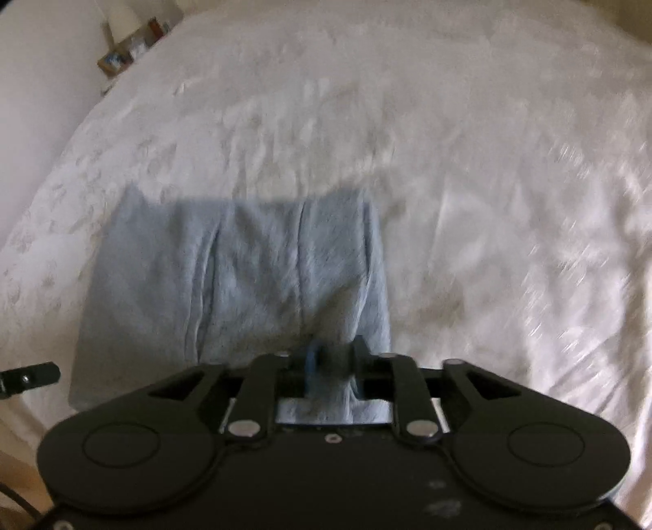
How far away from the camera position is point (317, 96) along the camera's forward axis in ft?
1.185

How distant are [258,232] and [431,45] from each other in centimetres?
45.6

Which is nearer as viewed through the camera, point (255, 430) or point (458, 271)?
point (255, 430)

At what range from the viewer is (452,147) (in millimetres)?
271

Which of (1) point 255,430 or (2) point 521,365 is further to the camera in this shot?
(2) point 521,365

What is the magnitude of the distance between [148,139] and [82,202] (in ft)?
0.540

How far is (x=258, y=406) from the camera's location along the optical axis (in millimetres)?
66

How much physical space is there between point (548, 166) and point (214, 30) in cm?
112.8

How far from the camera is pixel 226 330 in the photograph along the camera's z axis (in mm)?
207

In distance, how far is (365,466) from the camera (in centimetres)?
4.8

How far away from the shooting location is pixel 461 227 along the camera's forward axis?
22.9 cm

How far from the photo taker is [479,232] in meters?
0.224

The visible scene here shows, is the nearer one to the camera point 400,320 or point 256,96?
point 400,320

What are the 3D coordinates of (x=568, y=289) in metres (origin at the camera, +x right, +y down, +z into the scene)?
(0.184, 0.011, 0.186)

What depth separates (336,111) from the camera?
0.335 metres

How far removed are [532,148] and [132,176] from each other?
1.762 ft

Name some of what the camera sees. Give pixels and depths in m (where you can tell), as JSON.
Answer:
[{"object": "small lamp", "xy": [118, 18]}, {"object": "white bedspread", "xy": [468, 142], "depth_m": 0.271}, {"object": "pants", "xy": [241, 281], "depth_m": 0.219}]

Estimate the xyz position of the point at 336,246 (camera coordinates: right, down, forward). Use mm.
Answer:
(4, -20, 217)
